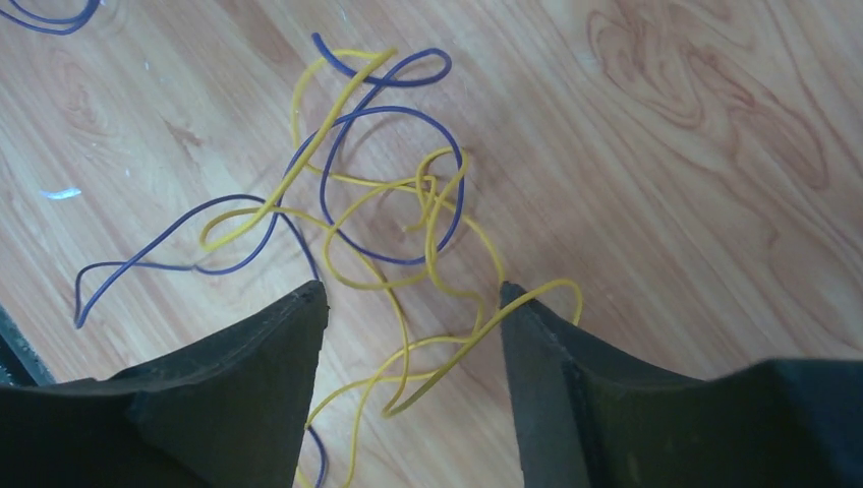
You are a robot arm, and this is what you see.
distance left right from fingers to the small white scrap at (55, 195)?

left: 20.0 cm

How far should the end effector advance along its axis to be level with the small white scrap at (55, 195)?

approximately 9.0 cm

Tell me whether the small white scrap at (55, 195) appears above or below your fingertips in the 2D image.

above

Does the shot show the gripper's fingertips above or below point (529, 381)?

above

